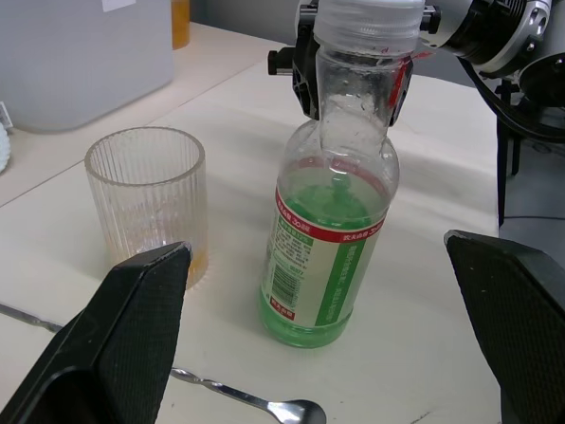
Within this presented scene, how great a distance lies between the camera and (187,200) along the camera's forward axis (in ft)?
0.722

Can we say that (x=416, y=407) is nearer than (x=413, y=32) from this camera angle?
No

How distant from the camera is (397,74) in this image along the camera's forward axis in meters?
0.152

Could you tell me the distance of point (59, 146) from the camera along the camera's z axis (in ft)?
1.302

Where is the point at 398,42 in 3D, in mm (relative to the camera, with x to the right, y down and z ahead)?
(43, -63, 138)

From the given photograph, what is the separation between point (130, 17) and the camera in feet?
1.329

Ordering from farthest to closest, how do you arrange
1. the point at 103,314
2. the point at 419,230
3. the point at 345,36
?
the point at 419,230 → the point at 345,36 → the point at 103,314

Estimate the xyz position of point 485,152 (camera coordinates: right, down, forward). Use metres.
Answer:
(0.262, -0.077, 0.477)

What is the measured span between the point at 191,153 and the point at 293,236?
0.339ft

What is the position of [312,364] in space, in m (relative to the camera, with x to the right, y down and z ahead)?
(0.019, 0.095, 0.232)

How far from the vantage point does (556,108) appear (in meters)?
0.294

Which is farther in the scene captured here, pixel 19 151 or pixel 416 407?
pixel 19 151

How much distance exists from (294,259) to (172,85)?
1.427 ft

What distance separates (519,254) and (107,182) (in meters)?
0.198

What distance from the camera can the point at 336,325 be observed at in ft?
0.768

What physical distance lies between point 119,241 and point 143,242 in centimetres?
1.8

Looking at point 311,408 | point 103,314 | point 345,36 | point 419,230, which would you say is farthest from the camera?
point 419,230

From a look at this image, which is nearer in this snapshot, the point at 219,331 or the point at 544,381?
the point at 544,381

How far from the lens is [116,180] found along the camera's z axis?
23.8 cm

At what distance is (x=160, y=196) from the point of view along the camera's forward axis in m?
0.209

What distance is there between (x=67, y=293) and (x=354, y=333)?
0.199 m

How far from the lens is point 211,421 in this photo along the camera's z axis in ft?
0.658
